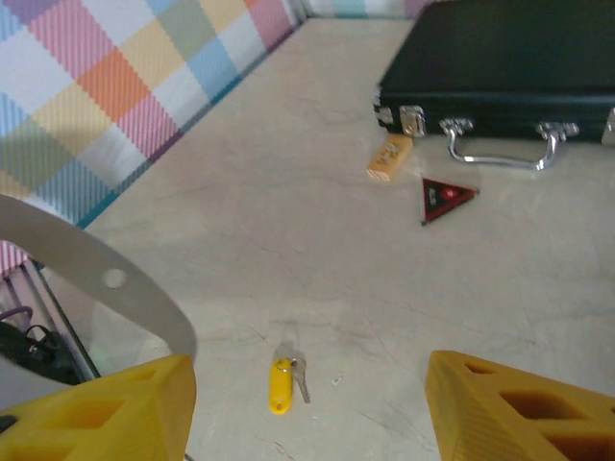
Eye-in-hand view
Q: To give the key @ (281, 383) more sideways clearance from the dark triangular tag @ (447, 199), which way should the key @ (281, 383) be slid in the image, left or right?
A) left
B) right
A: A
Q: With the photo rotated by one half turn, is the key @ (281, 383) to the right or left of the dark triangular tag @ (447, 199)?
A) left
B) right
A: B
